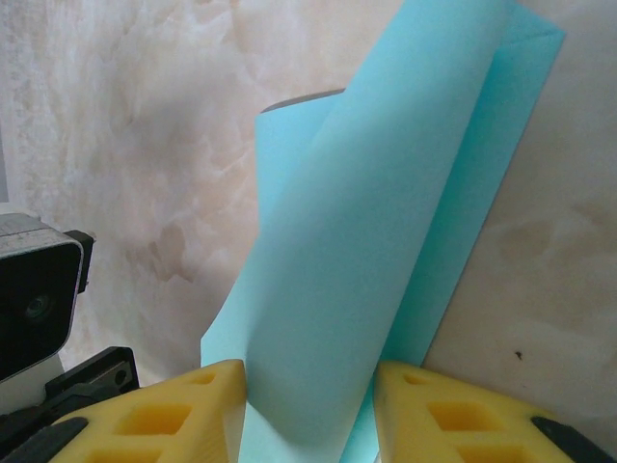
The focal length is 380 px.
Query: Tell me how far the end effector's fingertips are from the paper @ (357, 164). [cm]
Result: About 5 cm.
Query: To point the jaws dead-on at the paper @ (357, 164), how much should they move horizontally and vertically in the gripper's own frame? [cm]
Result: Right 1 cm; up 5 cm.
